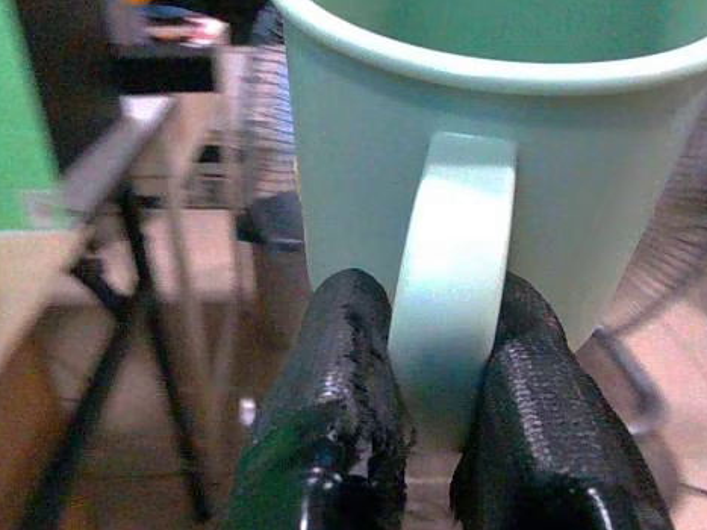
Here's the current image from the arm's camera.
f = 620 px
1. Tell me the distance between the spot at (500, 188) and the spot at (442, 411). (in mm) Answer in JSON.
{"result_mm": 27}
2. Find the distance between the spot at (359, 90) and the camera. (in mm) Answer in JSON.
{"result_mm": 83}
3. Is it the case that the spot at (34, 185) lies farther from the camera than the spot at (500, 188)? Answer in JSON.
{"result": true}
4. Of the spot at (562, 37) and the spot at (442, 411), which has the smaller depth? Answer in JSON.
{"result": "spot at (442, 411)"}
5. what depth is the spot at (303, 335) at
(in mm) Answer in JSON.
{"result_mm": 72}
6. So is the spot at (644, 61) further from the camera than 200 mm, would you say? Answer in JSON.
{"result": false}
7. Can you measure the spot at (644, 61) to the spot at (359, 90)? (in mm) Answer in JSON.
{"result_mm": 36}
